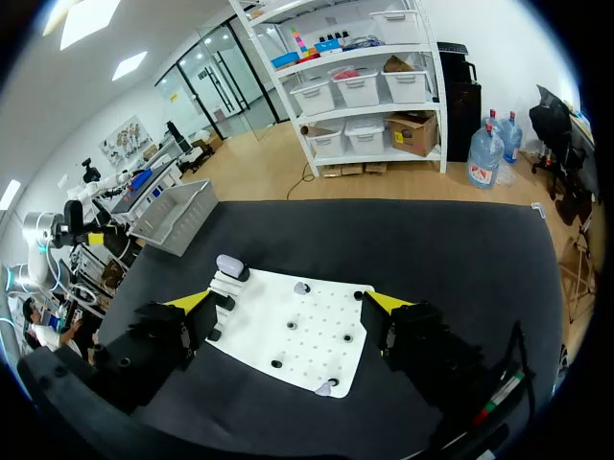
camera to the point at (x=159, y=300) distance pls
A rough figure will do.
Somewhere near 40 cm.
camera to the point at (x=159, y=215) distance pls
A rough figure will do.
Somewhere near 68 cm.
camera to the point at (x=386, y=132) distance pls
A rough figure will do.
Somewhere near 146 cm.
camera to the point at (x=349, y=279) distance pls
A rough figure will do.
Somewhere near 28 cm.
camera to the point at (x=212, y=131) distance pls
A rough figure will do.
Somewhere near 379 cm.
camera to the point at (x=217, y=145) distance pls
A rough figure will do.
Somewhere near 367 cm.
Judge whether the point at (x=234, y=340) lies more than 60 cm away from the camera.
no
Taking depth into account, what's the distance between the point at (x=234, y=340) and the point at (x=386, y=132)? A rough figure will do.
Best guess: 175 cm.
